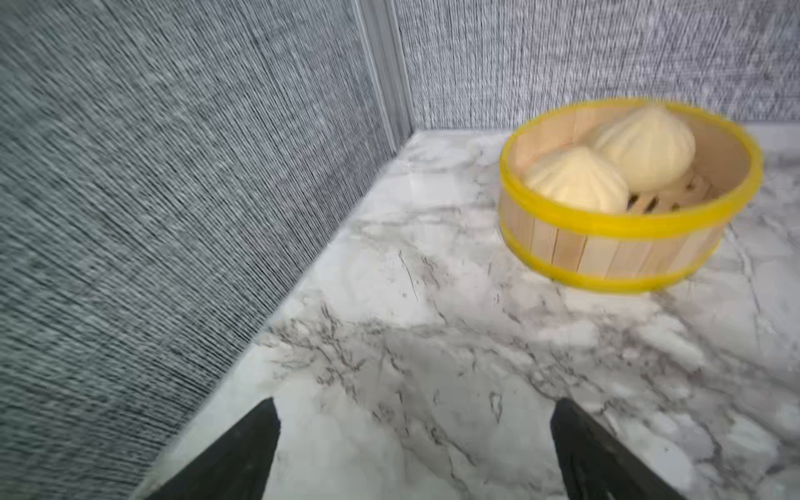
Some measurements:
How far must the end effector travel sideways and vertically to aim directly at the round yellow-rimmed basket seen at 606,256 in cm? -> right by 12.6 centimeters, up by 0.7 centimeters
How far must the end effector move forward until its tips are level with the round yellow-rimmed basket seen at 606,256 in cm? -> 9.6 centimeters
